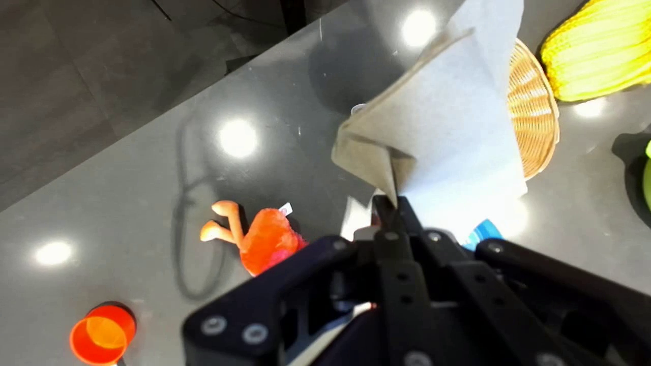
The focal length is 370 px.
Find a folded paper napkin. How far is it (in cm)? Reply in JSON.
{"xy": [442, 127], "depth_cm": 14.8}
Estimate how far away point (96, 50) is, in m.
1.54
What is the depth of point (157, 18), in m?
1.55
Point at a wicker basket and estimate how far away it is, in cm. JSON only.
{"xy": [531, 112], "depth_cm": 53.9}
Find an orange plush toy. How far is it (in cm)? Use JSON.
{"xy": [268, 243], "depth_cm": 48.0}
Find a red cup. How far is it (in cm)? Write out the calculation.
Pixel: (104, 332)
Edge pixels: (81, 319), (126, 348)
Apparent size = sqrt((126 - 81)^2 + (348 - 319)^2) = 54 px
Real size: about 7.2 cm
Distance = focal length * real size / apparent size = 370 * 7.2 / 54 = 49.3 cm
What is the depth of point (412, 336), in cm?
7.4
